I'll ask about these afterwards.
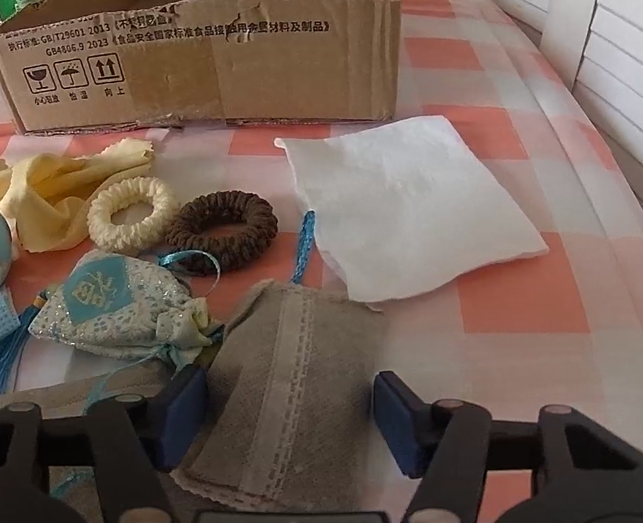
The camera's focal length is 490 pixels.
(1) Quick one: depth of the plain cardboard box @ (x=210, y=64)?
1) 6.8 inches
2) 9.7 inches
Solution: 2
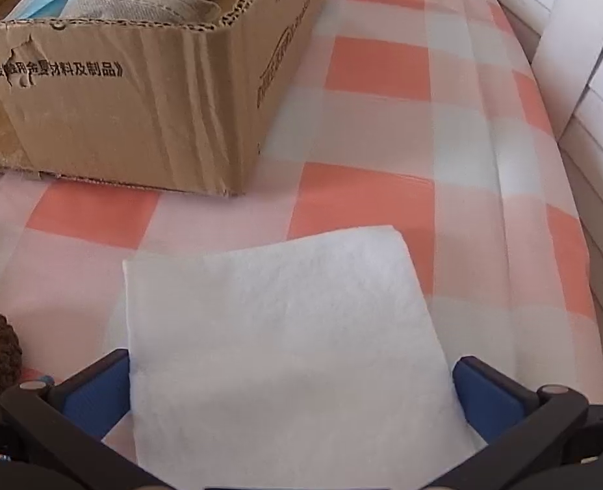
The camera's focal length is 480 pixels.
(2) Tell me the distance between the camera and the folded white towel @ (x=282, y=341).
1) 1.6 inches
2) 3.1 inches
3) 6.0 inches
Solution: 3
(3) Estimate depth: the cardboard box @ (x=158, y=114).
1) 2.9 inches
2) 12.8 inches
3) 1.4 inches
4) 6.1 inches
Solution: 4
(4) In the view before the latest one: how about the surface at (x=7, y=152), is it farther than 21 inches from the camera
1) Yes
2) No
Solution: 2
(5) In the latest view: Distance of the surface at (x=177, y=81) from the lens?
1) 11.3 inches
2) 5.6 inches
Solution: 2
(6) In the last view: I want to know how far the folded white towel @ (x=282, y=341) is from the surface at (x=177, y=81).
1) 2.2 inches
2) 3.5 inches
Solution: 2
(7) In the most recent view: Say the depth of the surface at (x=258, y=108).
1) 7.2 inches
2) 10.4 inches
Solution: 1
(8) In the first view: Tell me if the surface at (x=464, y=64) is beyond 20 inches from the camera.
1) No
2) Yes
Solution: 1
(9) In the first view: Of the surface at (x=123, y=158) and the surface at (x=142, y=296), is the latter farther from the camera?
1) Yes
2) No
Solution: 2
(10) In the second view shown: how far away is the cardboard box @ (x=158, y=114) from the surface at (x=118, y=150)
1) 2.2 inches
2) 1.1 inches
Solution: 2
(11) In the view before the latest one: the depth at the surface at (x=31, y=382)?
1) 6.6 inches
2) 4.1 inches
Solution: 1
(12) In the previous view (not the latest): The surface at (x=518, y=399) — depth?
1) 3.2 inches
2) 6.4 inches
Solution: 2
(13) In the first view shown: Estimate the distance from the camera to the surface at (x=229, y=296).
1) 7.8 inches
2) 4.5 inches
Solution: 1
